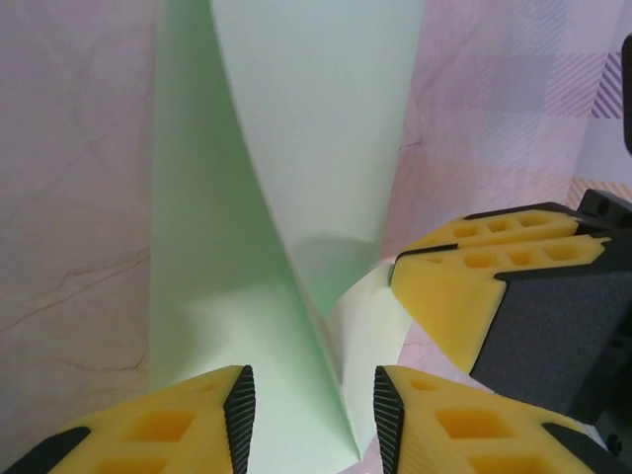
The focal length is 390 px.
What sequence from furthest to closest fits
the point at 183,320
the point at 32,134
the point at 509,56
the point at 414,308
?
the point at 509,56, the point at 414,308, the point at 183,320, the point at 32,134

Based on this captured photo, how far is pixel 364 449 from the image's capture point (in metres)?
0.194

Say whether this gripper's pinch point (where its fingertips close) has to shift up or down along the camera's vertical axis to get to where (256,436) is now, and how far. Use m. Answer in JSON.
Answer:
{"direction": "down", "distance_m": 0.030}

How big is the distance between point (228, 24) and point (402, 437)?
3.57 inches

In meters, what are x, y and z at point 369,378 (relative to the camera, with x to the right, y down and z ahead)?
(0.027, 0.063, 0.175)

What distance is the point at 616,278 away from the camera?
0.103m

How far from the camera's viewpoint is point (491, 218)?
15.2 cm

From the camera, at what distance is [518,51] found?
0.735 ft

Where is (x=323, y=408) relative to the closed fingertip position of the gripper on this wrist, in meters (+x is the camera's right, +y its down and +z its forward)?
(0.004, 0.034, 0.064)

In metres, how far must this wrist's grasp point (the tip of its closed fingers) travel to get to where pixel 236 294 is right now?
0.030

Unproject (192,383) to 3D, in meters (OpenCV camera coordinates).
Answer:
(-0.024, 0.030, 0.079)

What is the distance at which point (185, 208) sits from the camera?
0.084 m

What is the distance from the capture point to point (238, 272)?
0.101 meters

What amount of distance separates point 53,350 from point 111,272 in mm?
17

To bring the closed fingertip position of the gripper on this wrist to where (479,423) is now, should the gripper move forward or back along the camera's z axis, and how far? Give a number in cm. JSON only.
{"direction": "back", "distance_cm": 2.3}

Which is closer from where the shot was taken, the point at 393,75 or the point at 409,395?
the point at 409,395

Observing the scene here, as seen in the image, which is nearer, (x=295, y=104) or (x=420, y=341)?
(x=295, y=104)

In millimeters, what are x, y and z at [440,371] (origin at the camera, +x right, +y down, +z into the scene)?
(92, 94, 272)

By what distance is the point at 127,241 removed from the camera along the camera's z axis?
7.6 cm

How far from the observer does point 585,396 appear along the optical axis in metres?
0.120

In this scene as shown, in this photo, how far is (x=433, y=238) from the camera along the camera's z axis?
0.147 m

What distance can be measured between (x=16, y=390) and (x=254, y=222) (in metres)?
0.059

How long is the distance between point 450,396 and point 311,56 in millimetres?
86

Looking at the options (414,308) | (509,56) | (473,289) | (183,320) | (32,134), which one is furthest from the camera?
(509,56)

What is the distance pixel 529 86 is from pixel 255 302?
0.253 m

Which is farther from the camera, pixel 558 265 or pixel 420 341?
pixel 420 341

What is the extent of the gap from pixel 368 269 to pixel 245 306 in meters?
0.064
